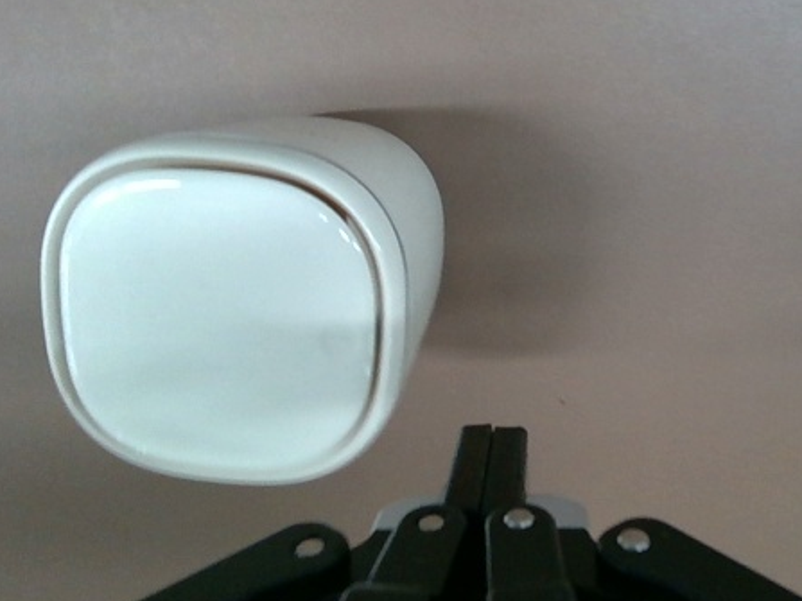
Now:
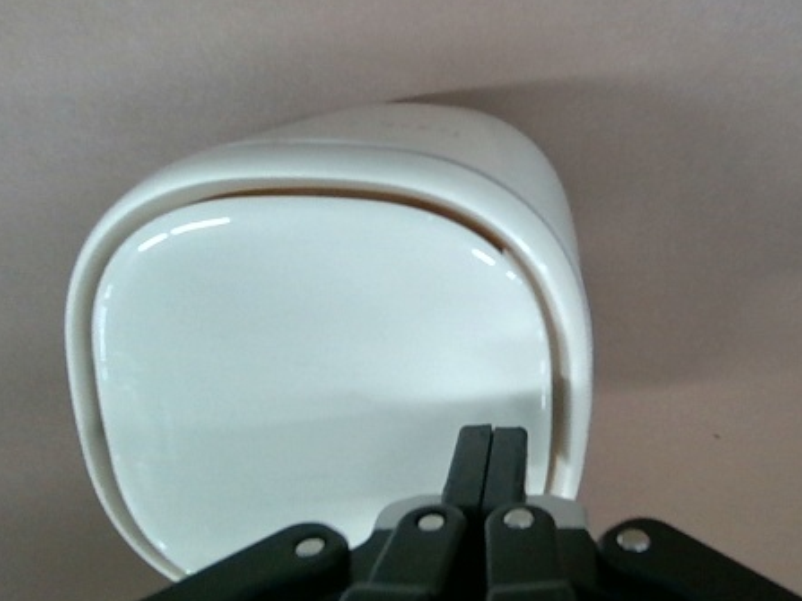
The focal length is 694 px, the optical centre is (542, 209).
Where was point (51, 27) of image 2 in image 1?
[48, 39]
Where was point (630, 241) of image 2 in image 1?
[495, 237]
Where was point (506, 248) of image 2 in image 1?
[344, 216]
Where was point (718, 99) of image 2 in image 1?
[564, 130]
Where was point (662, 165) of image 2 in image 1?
[521, 179]
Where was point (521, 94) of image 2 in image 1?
[413, 116]
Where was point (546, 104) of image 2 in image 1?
[432, 126]
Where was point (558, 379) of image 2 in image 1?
[377, 308]
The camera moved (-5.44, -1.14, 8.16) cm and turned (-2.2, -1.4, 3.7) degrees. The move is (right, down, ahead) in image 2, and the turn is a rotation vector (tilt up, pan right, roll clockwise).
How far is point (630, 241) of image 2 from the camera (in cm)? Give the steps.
In image 1: (495, 237)
Lens distortion: small
Corrected for the turn = (495, 237) rotated by (2.2, 1.4, -3.7) degrees = (513, 213)
Parallax in x = 513 - 630 = -117 px
Pixels from centre = 513 - 542 = -29 px
Depth = (focal length * move right - pixels from centre * move ahead) / parallax = (694 * (-5.44) - (-29) * 8.16) / (-117) = (-3775.36 - (-236.64)) / (-117) = -3538.72 / (-117) = 30.2 cm
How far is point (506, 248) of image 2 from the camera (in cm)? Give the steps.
In image 1: (344, 216)
Lens distortion: small
Corrected for the turn = (344, 216) rotated by (2.2, 1.4, -3.7) degrees = (362, 202)
Parallax in x = 362 - 506 = -144 px
Pixels from centre = 362 - 542 = -180 px
Depth = (focal length * move right - pixels from centre * move ahead) / parallax = (694 * (-5.44) - (-180) * 8.16) / (-144) = (-3775.36 - (-1468.8)) / (-144) = -2306.56 / (-144) = 16.0 cm
